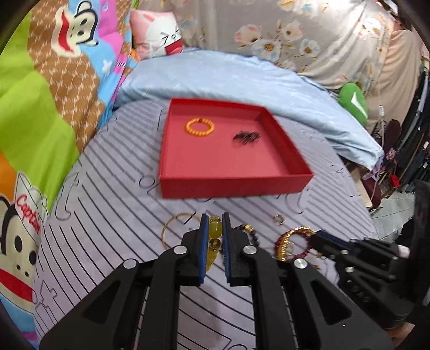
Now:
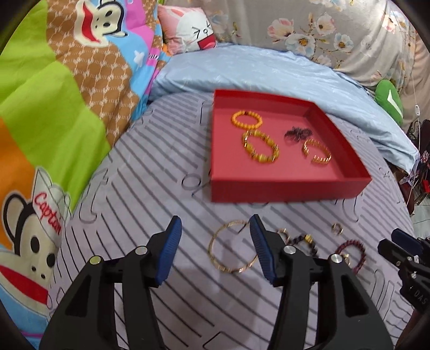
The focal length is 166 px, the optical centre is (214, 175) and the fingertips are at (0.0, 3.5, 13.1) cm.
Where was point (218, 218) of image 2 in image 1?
[169, 211]
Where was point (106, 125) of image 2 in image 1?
[76, 132]
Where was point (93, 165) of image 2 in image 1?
[65, 169]
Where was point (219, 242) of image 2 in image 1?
[169, 231]
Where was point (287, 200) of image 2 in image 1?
[229, 195]
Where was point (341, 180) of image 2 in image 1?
[283, 177]
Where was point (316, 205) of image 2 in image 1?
[257, 199]
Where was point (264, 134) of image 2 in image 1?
[214, 138]
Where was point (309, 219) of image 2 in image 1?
[250, 211]
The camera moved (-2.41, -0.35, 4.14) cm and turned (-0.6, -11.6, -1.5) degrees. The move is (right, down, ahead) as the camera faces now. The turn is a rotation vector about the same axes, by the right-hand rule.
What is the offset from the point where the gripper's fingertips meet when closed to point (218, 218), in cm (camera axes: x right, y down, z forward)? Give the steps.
Same point in image 1: (169, 211)
Lens distortion: too large to triangulate
Depth by eye ≈ 19.0 cm
Right of the camera ≈ 0.5 cm
Down from the camera ≈ 5.1 cm
From the fingertips = (right, down, depth) − fingertips = (0.5, 5.1, 19.0) − (0.0, 3.5, 13.1) = (0.5, 1.6, 5.9) cm
If I closed now, would that point be between the fingertips? no
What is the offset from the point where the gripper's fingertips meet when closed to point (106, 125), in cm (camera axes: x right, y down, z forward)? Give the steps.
Same point in image 1: (76, 132)
Lens distortion: too large to triangulate
Depth by eye ≈ 24.5 cm
Right of the camera ≈ -19.8 cm
Down from the camera ≈ -9.0 cm
From the fingertips = (right, down, depth) − fingertips = (-19.8, -9.0, 24.5) − (0.0, 3.5, 13.1) = (-19.8, -12.5, 11.4) cm
If I closed now, would that point be between the fingertips? no
